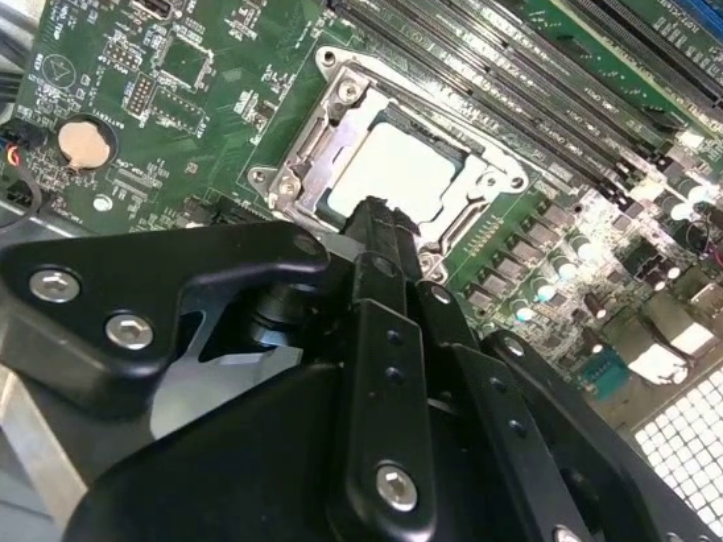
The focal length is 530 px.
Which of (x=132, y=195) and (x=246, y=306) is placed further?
(x=132, y=195)

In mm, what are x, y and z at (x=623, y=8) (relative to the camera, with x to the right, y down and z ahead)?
(91, -91, 181)

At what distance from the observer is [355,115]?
0.652 feet

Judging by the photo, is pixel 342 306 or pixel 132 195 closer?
pixel 342 306

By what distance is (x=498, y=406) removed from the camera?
8.7 cm

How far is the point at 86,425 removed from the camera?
65 millimetres

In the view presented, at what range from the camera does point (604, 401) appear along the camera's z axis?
276mm

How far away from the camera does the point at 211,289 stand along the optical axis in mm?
89

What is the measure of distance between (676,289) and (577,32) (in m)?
0.14

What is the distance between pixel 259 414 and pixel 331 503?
0.02m

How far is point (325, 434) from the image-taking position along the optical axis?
0.244 feet

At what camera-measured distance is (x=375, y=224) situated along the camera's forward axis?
14.2cm

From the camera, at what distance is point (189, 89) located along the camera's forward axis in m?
0.20

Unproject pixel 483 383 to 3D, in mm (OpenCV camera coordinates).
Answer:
(21, 19, 92)

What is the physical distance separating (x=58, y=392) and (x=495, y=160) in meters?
0.19

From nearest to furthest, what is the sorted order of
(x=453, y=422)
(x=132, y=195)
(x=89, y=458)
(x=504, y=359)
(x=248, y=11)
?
(x=89, y=458)
(x=453, y=422)
(x=504, y=359)
(x=248, y=11)
(x=132, y=195)

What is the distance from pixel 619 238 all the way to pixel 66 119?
24.2 cm

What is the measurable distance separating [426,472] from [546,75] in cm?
17.6

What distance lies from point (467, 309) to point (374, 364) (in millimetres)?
183

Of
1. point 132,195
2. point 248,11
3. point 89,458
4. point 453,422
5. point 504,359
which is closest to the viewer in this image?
point 89,458

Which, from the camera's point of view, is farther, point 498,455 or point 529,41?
point 529,41

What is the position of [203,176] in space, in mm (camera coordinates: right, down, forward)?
(-66, -40, 217)

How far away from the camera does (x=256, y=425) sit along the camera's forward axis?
70 millimetres
